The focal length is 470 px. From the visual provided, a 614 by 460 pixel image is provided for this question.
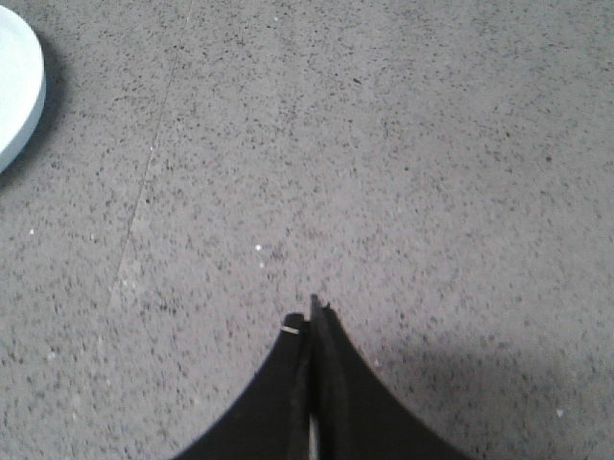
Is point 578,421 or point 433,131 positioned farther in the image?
point 433,131

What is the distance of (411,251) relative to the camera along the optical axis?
254 mm

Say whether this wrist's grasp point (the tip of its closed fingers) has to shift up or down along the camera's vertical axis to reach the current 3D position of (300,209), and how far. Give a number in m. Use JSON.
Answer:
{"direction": "up", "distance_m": 0.037}

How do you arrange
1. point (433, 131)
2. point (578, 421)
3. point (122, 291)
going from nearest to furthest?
point (578, 421) < point (122, 291) < point (433, 131)

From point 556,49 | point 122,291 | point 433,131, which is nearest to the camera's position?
point 122,291

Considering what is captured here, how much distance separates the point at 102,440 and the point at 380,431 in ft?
0.629

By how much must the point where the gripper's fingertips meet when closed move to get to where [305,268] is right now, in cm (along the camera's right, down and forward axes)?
(-0.2, -0.5, 13.5)

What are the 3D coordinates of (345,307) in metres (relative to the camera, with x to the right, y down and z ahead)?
(0.021, 0.045, 0.241)

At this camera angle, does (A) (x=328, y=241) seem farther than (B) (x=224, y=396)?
Yes

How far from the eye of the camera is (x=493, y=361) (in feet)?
0.743

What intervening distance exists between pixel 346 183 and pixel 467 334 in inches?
4.11

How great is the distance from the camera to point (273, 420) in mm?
70

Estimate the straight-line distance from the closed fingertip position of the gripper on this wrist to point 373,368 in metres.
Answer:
0.120

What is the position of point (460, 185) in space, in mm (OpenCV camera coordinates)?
(91, -19, 273)

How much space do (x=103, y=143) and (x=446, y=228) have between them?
21.2 cm

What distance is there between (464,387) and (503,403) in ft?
0.058

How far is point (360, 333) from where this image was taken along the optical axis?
23.4cm

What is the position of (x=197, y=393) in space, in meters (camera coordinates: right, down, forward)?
(-0.050, 0.082, 0.223)

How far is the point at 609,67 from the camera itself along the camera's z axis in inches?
12.35

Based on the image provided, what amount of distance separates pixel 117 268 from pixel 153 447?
3.60 inches

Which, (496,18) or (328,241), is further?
(496,18)

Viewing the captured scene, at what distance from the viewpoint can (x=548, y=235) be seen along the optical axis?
25.7cm

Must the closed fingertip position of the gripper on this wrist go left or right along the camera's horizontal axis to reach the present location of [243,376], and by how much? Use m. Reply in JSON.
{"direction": "left", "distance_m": 0.032}

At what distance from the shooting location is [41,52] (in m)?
0.300

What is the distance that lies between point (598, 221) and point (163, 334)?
0.238 m

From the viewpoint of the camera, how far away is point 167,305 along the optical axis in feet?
0.798

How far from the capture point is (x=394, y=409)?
7.3cm
